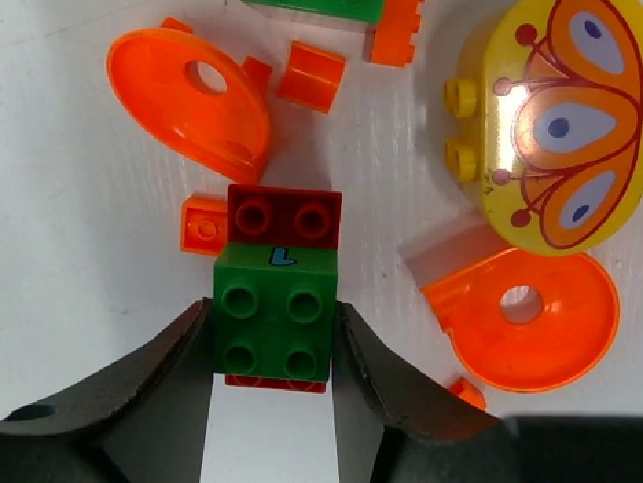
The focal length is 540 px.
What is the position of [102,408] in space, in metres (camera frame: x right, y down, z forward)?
(-0.032, 0.024, 0.076)

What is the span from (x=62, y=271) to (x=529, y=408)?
0.549ft

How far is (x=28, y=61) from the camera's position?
6.25 inches

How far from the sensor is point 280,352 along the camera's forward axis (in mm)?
139

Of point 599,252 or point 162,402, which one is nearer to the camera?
point 162,402

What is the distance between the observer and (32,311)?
0.185m

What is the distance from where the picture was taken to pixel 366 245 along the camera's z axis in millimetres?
172

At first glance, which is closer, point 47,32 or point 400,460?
point 400,460

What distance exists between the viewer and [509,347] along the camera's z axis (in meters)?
0.165

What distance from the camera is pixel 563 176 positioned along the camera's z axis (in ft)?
0.433

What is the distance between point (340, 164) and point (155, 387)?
97 millimetres

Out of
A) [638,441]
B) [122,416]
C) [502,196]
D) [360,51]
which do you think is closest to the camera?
[638,441]

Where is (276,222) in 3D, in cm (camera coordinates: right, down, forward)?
(-1.3, -0.5, 14.9)

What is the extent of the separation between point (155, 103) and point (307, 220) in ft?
0.180

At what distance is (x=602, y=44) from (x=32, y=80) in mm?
156

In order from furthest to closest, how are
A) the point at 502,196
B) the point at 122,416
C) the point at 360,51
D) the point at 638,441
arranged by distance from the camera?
the point at 360,51
the point at 502,196
the point at 122,416
the point at 638,441

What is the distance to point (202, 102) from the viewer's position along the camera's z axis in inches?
5.97

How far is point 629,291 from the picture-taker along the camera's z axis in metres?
0.173

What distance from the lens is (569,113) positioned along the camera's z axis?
0.419ft

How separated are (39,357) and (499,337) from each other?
6.30 inches

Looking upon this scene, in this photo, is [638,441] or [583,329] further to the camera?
[583,329]

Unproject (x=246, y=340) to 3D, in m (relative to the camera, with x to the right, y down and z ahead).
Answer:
(-0.019, 0.025, 0.137)
